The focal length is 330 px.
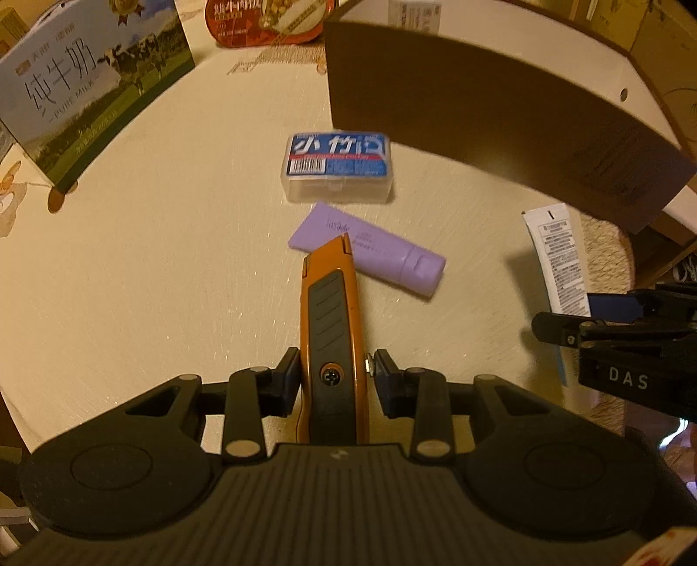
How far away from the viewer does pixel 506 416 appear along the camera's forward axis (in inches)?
2.64

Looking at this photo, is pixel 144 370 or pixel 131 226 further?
pixel 131 226

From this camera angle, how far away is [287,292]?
0.751 feet

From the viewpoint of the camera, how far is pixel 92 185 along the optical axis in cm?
29.3

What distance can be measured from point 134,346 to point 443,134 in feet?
1.017

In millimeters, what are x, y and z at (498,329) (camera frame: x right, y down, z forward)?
(114, 37, 210)

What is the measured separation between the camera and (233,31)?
37.6 centimetres

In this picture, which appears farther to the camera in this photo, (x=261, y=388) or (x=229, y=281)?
(x=229, y=281)

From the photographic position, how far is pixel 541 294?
0.719 ft

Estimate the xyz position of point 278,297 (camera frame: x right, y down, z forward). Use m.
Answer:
(-0.043, 0.014, 0.227)

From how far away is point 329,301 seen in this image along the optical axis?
0.153 m

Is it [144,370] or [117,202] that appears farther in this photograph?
[117,202]

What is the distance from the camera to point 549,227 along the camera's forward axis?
173 millimetres

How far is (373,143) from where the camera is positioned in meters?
0.243

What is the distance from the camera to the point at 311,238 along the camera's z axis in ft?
0.773

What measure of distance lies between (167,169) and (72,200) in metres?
0.146

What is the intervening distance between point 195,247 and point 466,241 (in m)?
0.218

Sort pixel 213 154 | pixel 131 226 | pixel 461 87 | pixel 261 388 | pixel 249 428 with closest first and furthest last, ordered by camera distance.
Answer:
pixel 249 428
pixel 261 388
pixel 461 87
pixel 131 226
pixel 213 154

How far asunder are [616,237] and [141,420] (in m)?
0.371

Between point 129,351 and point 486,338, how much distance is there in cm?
26.9

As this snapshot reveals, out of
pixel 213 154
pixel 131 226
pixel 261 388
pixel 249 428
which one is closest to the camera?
pixel 249 428

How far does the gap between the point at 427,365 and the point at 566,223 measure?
0.135 m

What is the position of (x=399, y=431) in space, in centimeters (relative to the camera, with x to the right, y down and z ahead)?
(3.8, 9.7, 18.6)
